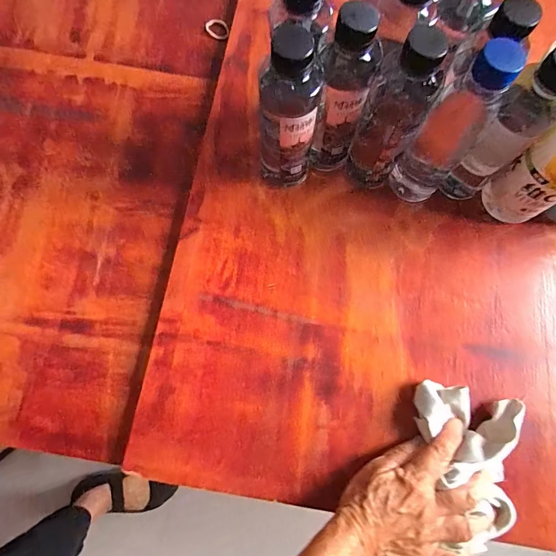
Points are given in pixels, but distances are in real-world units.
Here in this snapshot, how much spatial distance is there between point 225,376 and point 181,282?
0.363ft

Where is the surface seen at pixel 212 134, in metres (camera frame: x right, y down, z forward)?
(-0.080, -0.176, 0.457)

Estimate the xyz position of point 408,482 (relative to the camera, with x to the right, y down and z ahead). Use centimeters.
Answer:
(11.3, 17.8, 32.4)

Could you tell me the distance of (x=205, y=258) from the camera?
1.347ft

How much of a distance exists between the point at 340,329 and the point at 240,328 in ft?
0.34

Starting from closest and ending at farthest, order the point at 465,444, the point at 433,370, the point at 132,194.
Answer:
1. the point at 465,444
2. the point at 433,370
3. the point at 132,194

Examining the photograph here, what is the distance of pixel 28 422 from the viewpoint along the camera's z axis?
1.242 ft

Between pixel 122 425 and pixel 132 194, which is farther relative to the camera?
pixel 132 194

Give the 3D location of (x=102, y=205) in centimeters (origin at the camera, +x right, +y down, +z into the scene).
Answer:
(-20.9, -8.6, 44.4)

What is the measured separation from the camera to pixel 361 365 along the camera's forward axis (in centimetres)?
38.5

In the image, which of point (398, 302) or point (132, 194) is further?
point (132, 194)

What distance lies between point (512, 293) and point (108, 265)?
453mm

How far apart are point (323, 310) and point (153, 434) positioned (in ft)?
0.69

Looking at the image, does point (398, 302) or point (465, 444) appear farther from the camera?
point (398, 302)

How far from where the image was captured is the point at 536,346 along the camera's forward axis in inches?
15.64

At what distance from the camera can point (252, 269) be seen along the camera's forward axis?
0.41 metres

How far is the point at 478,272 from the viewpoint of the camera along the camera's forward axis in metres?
0.42

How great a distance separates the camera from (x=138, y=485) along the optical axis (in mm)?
783

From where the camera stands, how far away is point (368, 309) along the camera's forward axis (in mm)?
398

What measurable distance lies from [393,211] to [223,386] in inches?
10.60

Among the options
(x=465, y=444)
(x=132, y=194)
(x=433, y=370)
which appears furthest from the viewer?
(x=132, y=194)

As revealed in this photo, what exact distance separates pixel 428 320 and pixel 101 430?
1.176ft

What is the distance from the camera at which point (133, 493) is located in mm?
777
